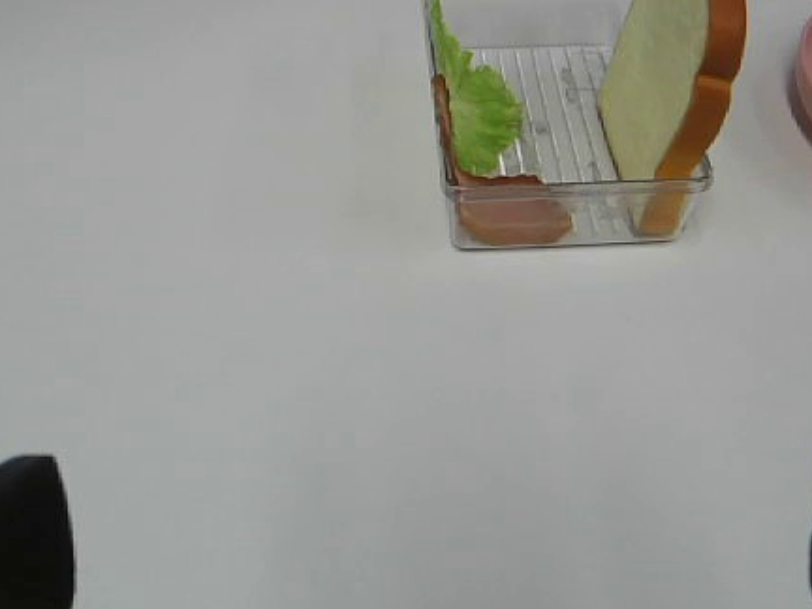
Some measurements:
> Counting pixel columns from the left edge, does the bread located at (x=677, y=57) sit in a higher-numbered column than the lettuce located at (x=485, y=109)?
Yes
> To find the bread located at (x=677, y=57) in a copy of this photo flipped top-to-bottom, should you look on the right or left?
Right
